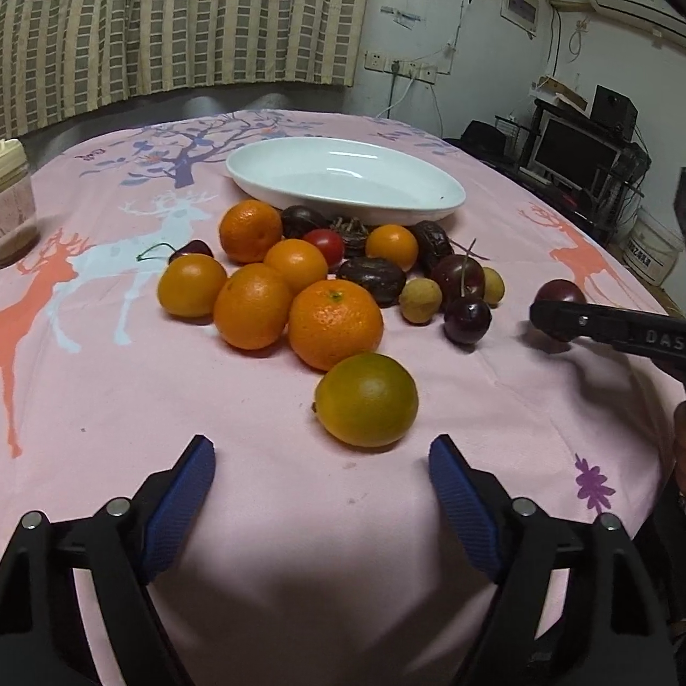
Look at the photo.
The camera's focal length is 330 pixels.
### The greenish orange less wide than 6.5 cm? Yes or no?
yes

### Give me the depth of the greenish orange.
12 cm

